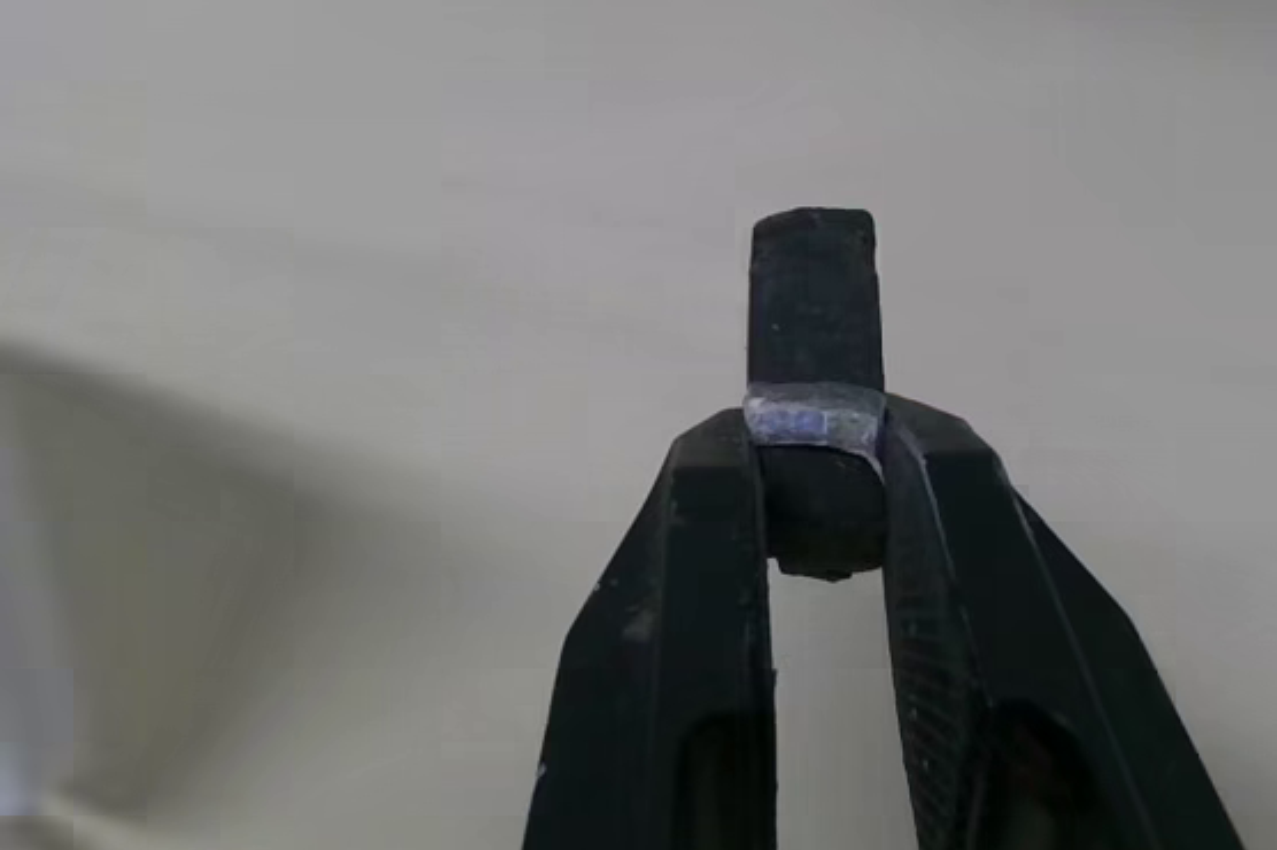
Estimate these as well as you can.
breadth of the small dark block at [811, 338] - 1.4 centimetres
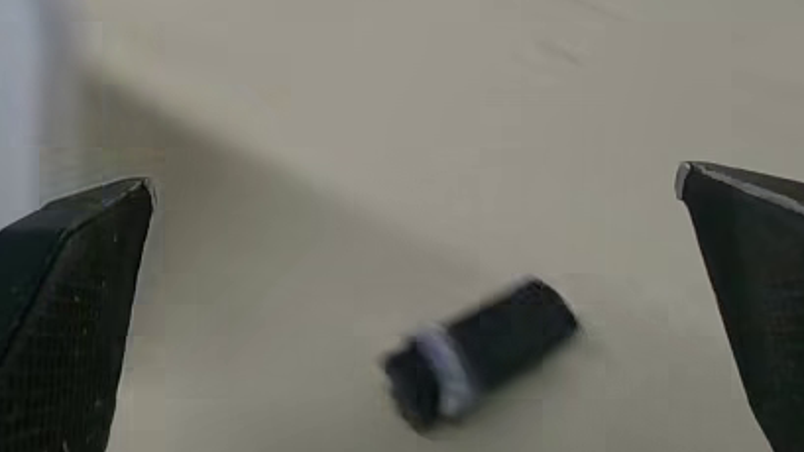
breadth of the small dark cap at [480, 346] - 1.6 centimetres
